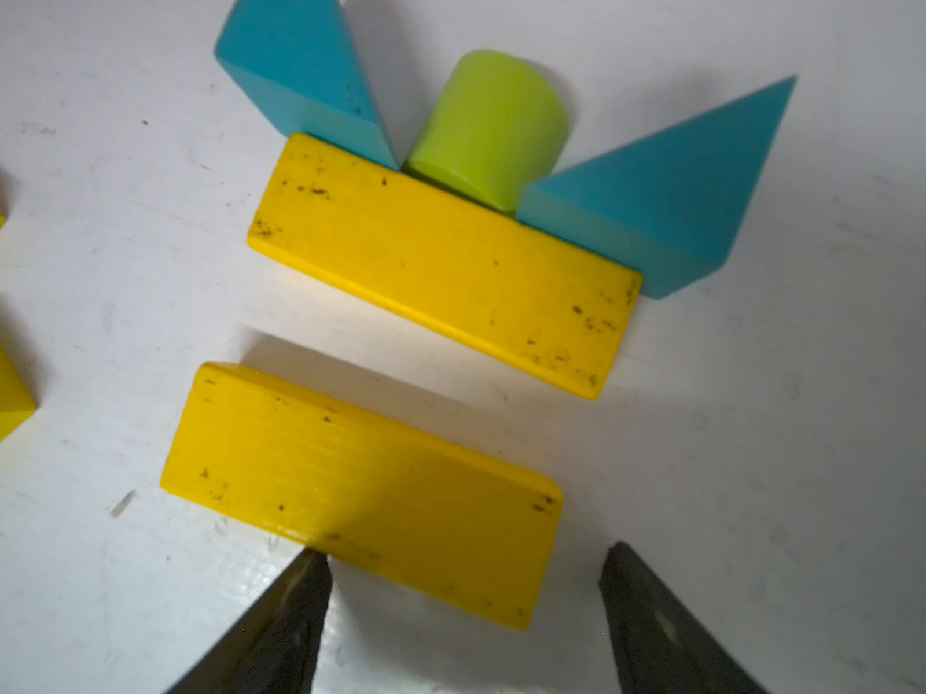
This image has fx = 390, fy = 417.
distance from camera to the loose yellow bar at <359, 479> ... 8.9cm.
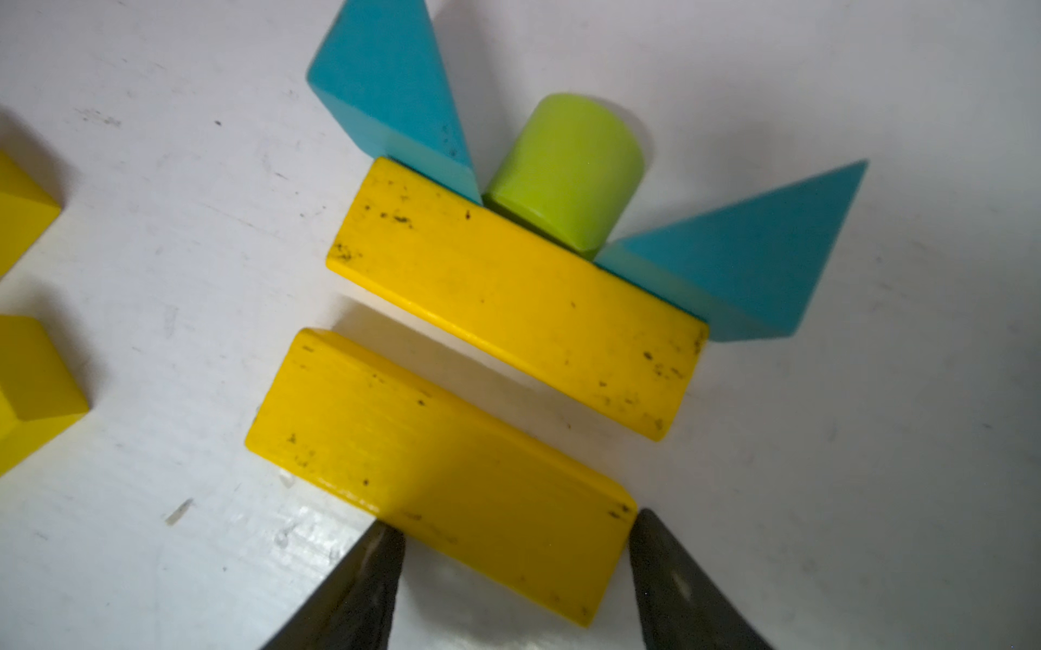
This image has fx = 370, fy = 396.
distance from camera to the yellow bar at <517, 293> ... 8.8cm.
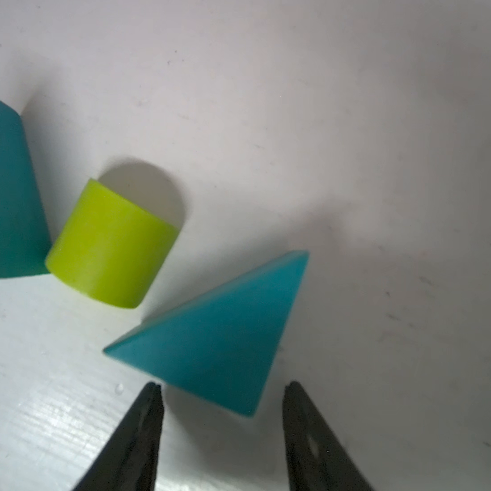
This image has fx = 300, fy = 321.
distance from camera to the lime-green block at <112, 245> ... 9.1cm.
